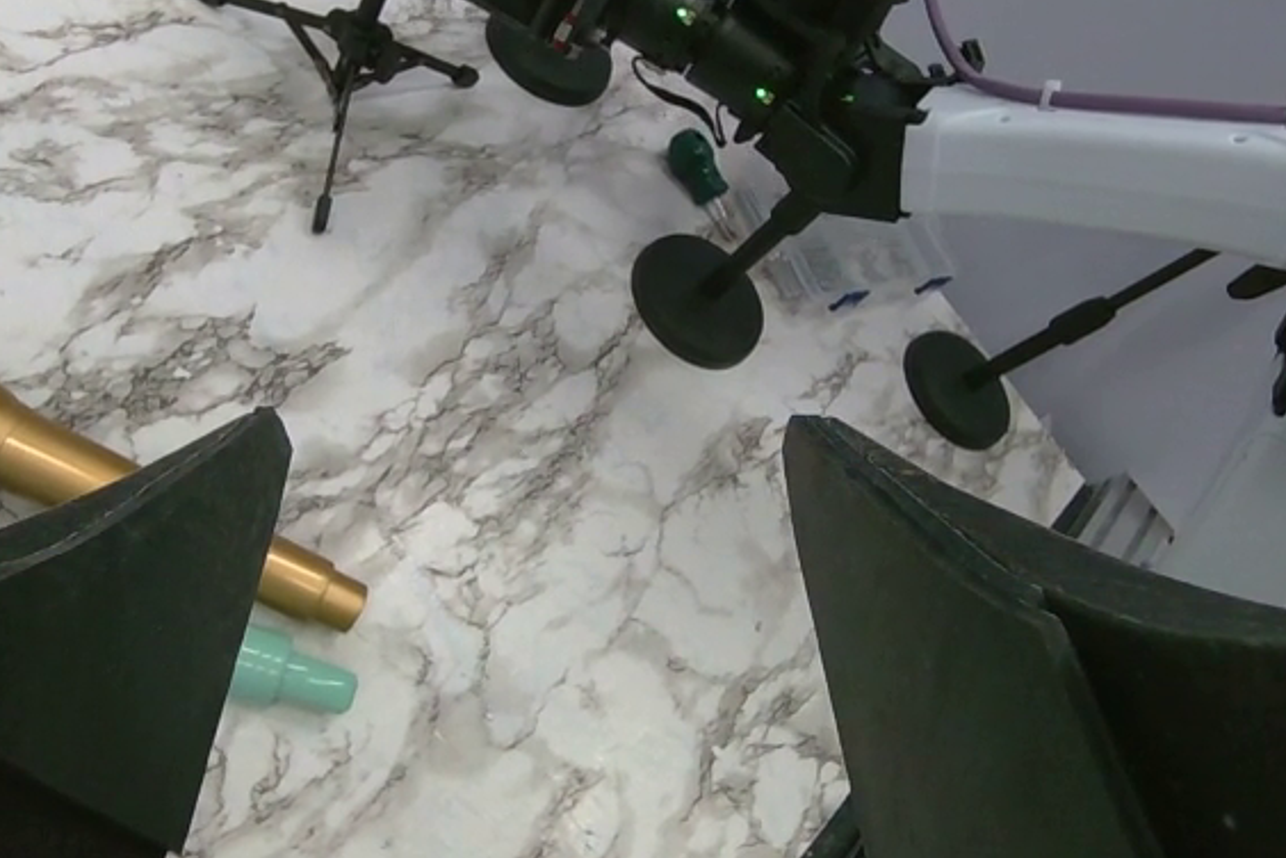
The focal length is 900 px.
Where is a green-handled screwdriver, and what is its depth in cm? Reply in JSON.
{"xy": [692, 156], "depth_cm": 71.6}
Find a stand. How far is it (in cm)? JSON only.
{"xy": [372, 55], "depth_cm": 55.6}
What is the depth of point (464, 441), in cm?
52.1
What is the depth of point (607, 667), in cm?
49.4
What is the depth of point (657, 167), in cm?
72.8
